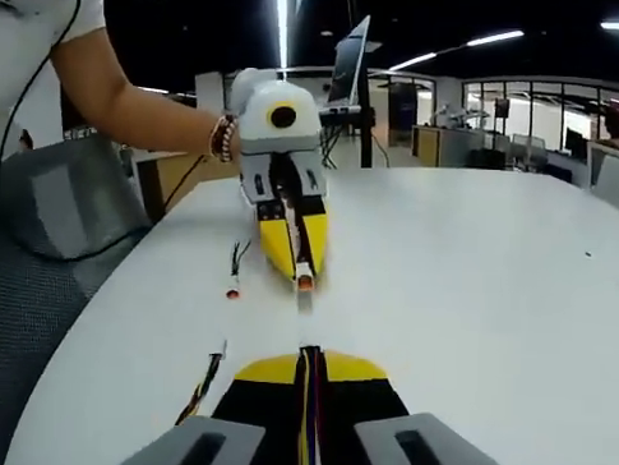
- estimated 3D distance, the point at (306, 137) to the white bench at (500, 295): 225 mm
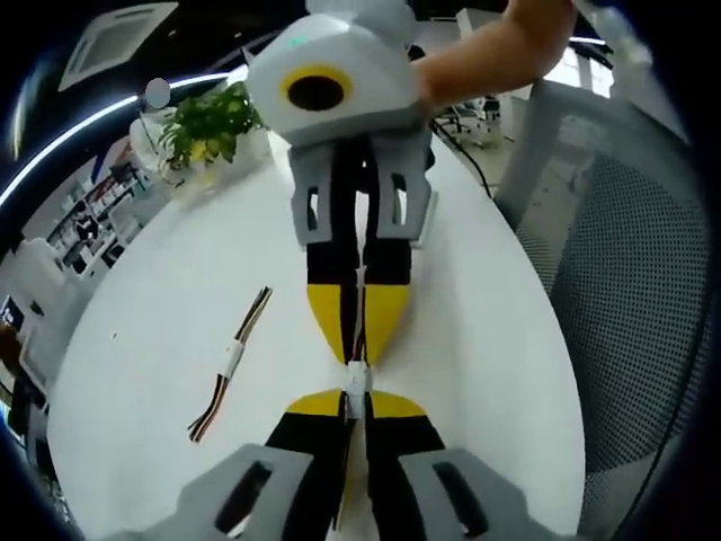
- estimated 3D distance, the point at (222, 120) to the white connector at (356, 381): 674 mm
